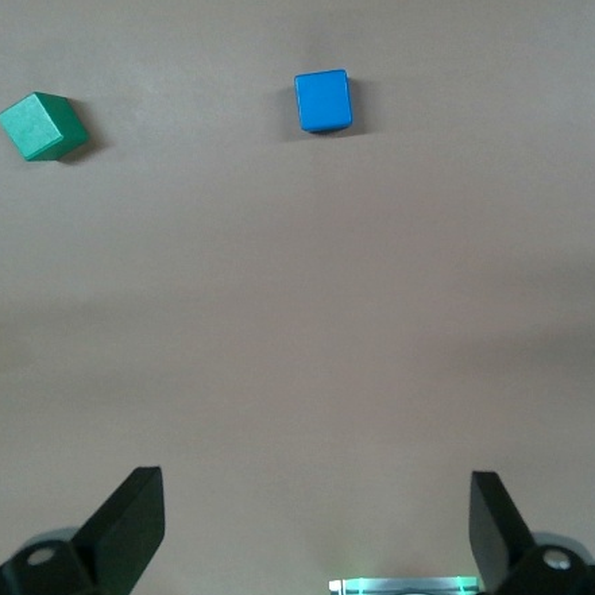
What is the distance between the camera and the block @ (43, 126) (centimeters)? Tell me briefly. Answer: The block @ (43, 126) sits 50.2cm from the camera.
Give your best guess for how wide the block @ (43, 126) is. (in centimeters) Tell me briefly. Answer: The width across the block @ (43, 126) works out to 6.6cm.
